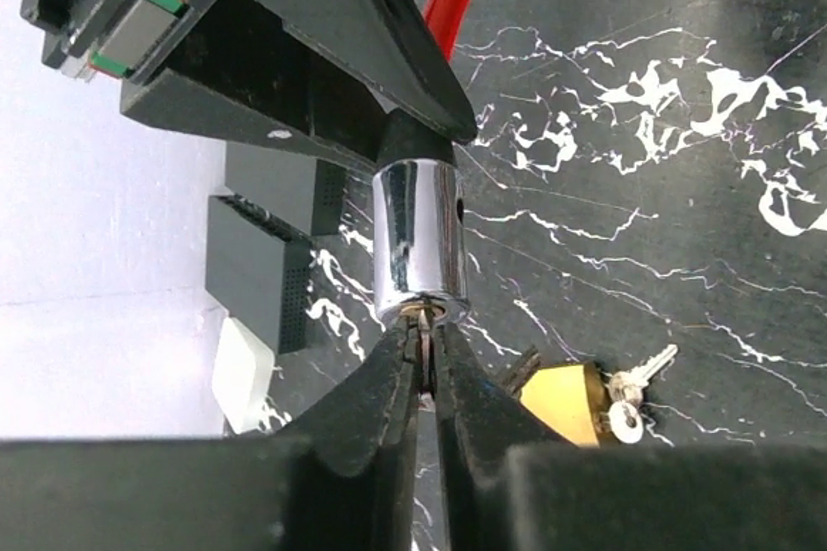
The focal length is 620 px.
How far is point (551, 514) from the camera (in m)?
0.031
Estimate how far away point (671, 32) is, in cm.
26.5
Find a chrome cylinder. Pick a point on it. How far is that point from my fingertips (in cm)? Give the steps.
Where the fingertips would meet: at (426, 329), depth ≈ 14.9 cm
Chrome cylinder: at (414, 187), depth ≈ 15.7 cm
Ahead = object depth - fingertip depth = 15.7 - 14.9 = 0.8 cm
Right of the fingertips ≈ -0.3 cm
Down from the fingertips ≈ -3.5 cm
Distance = √(ahead² + right² + down²) = √(0.8² + (-0.3)² + (-3.5)²) = 3.6 cm
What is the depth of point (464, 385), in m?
0.098
